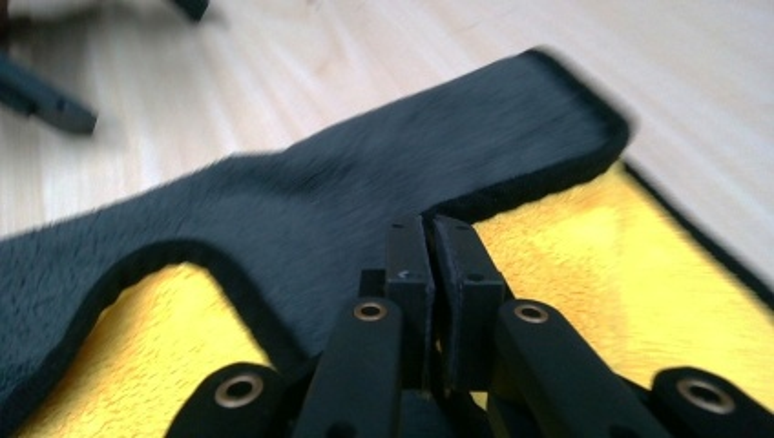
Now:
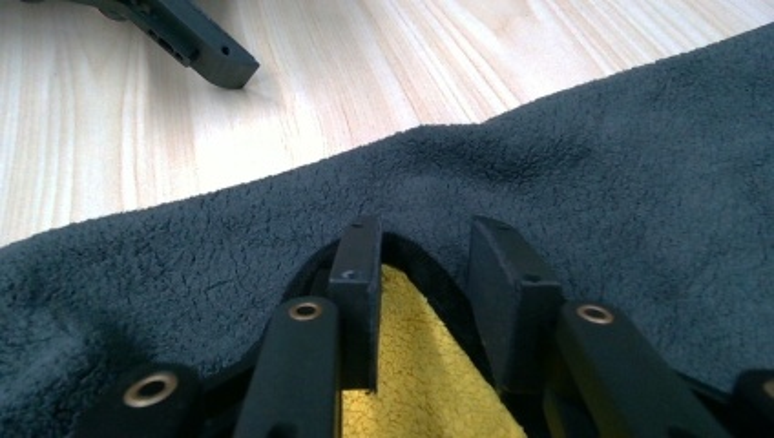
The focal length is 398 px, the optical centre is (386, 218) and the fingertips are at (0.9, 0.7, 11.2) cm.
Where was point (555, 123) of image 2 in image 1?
[330, 144]
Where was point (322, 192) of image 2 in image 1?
[144, 216]
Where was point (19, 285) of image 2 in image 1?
out of view
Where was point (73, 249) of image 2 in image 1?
out of view
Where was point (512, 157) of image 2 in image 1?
[294, 174]
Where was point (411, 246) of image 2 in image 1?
[212, 251]
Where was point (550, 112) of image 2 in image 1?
[328, 136]
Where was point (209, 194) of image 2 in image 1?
[40, 227]
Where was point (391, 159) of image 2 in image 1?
[206, 184]
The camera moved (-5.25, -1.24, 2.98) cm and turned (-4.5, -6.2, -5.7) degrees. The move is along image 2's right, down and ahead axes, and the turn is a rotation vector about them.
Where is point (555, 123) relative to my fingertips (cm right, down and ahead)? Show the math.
Match in image 1: (330, 144)
Lens distortion: small
Without the rotation = (330, 144) rotated by (4.5, 6.2, 5.7) degrees = (382, 109)
Parallax in x = 382 - 555 = -173 px
Pixels from centre = 382 - 386 = -4 px
Depth = (focal length * move right - pixels from centre * move ahead) / parallax = (398 * (-5.25) - (-4) * 2.98) / (-173) = (-2089.5 - (-11.92)) / (-173) = -2077.58 / (-173) = 12.0 cm
Right of the camera = (x - centre x) * depth / focal length = (555 - 386) * 12.0 / 398 = 5.1 cm
Down from the camera = (y - centre y) * depth / focal length = (123 - 218) * 12.0 / 398 = -2.9 cm
Offset = (right, down, depth) - fingertips = (5.1, -2.9, 12.0) - (0.9, 0.7, 11.2) = (4.2, -3.6, 0.8) cm
If I closed now, would that point be between the fingertips? no
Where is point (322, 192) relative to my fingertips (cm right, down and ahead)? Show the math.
Match in image 1: (144, 216)
Lens distortion: small
Without the rotation = (144, 216) rotated by (4.5, 6.2, 5.7) degrees = (201, 165)
Parallax in x = 201 - 322 = -121 px
Pixels from centre = 201 - 386 = -185 px
Depth = (focal length * move right - pixels from centre * move ahead) / parallax = (398 * (-5.25) - (-185) * 2.98) / (-121) = (-2089.5 - (-551.3)) / (-121) = -1538.2 / (-121) = 12.7 cm
Right of the camera = (x - centre x) * depth / focal length = (322 - 386) * 12.7 / 398 = -2.0 cm
Down from the camera = (y - centre y) * depth / focal length = (192 - 218) * 12.7 / 398 = -0.8 cm
Offset = (right, down, depth) - fingertips = (-2.0, -0.8, 12.7) - (0.9, 0.7, 11.2) = (-2.9, -1.5, 1.5) cm
If I closed now, would that point be between the fingertips? no
